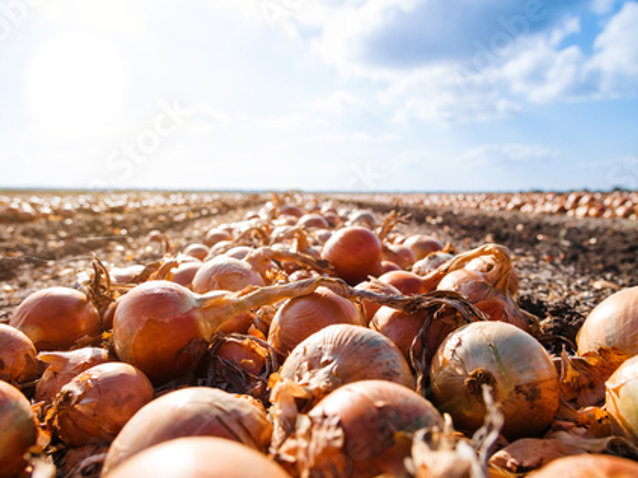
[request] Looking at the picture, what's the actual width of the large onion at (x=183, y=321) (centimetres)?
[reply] Around 7.3 centimetres, I'd say.
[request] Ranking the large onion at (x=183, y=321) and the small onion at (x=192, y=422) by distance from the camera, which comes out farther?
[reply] Farther: the large onion
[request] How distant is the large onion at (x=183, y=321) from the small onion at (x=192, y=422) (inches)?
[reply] Around 6.1 inches, point to point.
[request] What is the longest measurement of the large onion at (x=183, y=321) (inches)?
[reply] I'd guess 7.7 inches.
